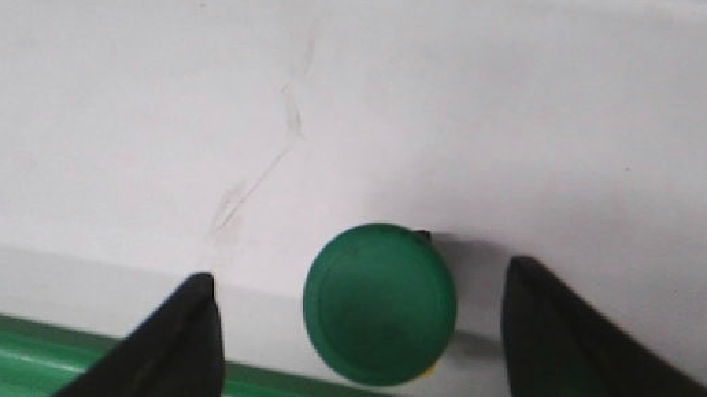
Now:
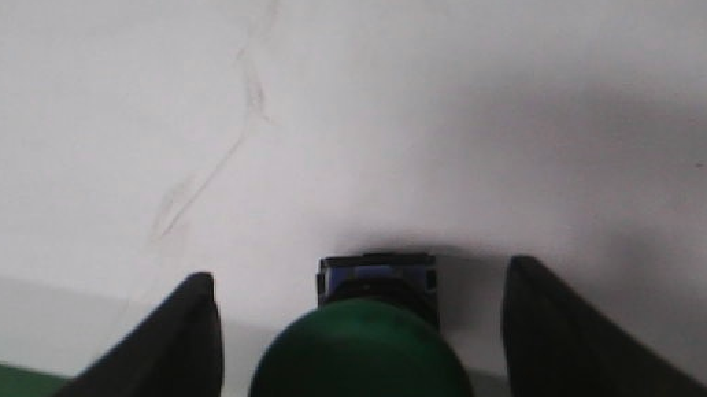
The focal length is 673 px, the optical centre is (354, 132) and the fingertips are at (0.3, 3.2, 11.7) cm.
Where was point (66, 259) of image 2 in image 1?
[142, 246]
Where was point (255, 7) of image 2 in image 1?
[295, 56]
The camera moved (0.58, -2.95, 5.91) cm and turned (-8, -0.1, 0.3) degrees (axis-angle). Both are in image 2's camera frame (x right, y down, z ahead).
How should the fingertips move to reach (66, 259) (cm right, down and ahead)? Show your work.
Match in image 1: (142, 246)
Lens distortion: small
With the camera's turn undone = (142, 246) rotated by (8, 0.1, -0.3) degrees = (147, 152)
Parallax in y = 152 - 259 = -107 px
Pixels from centre = 152 - 132 = 20 px
Depth = (focal length * move down - pixels from centre * move ahead) / parallax = (673 * (-2.95) - 20 * 5.91) / (-107) = (-1985.35 - 118.2) / (-107) = -2103.55 / (-107) = 19.7 cm
Right of the camera = (x - centre x) * depth / focal length = (66 - 354) * 19.7 / 673 = -8.4 cm
Down from the camera = (y - centre y) * depth / focal length = (259 - 132) * 19.7 / 673 = 3.7 cm
Offset = (right, down, depth) - fingertips = (-8.4, 3.7, 19.7) - (0.3, 3.2, 11.7) = (-8.7, 0.5, 8.0) cm
If I closed now, would that point be between the fingertips? no
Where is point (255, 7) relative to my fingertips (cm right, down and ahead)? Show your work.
Match in image 1: (295, 56)
Lens distortion: small
With the camera's turn undone = (295, 56) rotated by (8, 0.1, -0.3) degrees = (294, -41)
Parallax in y = -41 - 7 = -48 px
Pixels from centre = -41 - 132 = -173 px
Depth = (focal length * move down - pixels from centre * move ahead) / parallax = (673 * (-2.95) - (-173) * 5.91) / (-48) = (-1985.35 - (-1022.43)) / (-48) = -962.92 / (-48) = 20.1 cm
Right of the camera = (x - centre x) * depth / focal length = (255 - 354) * 20.1 / 673 = -3.0 cm
Down from the camera = (y - centre y) * depth / focal length = (7 - 132) * 20.1 / 673 = -3.7 cm
Offset = (right, down, depth) - fingertips = (-3.0, -3.7, 20.1) - (0.3, 3.2, 11.7) = (-3.3, -6.9, 8.4) cm
If I closed now, would that point be between the fingertips? no
